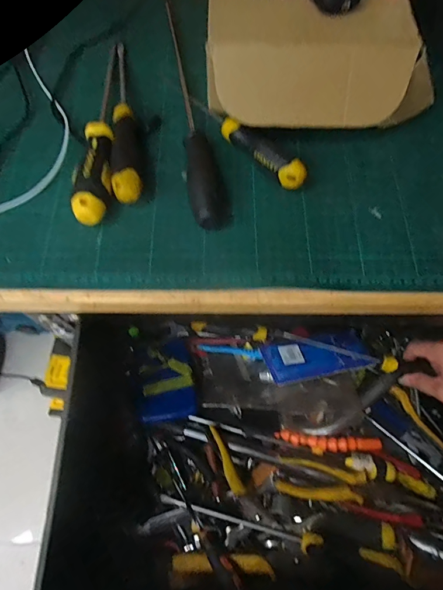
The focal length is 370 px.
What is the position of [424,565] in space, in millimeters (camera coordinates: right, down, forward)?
(257, 343, 466)

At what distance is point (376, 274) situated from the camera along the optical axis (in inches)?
13.48

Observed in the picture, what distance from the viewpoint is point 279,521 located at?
46.5 centimetres

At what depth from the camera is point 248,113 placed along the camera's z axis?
1.192 feet

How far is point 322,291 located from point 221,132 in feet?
0.658

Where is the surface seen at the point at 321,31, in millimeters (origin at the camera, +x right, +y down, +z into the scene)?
(97, -254, 354)

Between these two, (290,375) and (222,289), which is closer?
(222,289)

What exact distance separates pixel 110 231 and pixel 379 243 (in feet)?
0.848

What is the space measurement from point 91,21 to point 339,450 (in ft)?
2.077

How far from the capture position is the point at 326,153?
388 millimetres

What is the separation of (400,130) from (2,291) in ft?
1.434

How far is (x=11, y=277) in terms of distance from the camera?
0.333m

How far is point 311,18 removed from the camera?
36.2 cm

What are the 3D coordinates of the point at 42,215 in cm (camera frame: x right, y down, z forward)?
(-17.4, -7.8, 35.7)

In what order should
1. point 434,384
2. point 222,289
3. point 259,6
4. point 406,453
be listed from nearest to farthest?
point 222,289 → point 259,6 → point 434,384 → point 406,453

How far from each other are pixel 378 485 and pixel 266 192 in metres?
0.417

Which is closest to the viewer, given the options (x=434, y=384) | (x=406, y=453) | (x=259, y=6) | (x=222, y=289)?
(x=222, y=289)

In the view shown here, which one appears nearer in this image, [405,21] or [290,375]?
[405,21]

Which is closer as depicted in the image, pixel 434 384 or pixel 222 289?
pixel 222 289

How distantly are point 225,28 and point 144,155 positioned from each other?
0.143 metres

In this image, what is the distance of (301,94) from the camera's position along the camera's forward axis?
35.8cm

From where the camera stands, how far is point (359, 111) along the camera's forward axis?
1.181 ft

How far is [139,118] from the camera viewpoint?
39.7 cm
